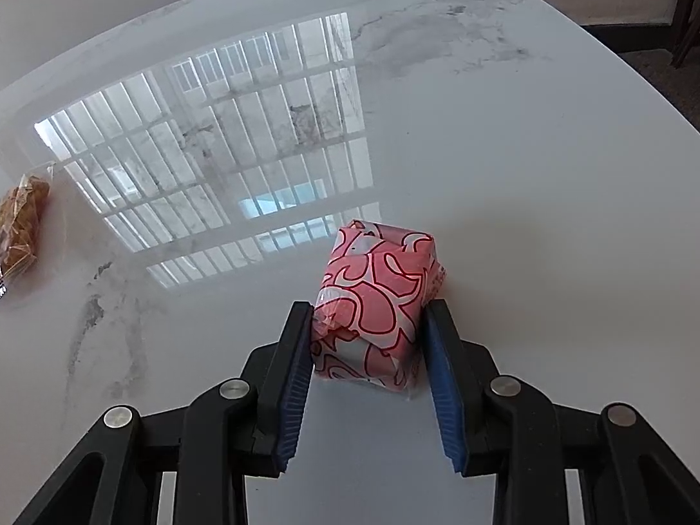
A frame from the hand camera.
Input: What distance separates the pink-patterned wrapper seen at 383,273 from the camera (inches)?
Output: 4.5 inches.
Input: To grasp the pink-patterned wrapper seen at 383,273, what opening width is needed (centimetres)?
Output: 3.0 centimetres.
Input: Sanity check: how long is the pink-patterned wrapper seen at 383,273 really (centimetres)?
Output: 4.8 centimetres.
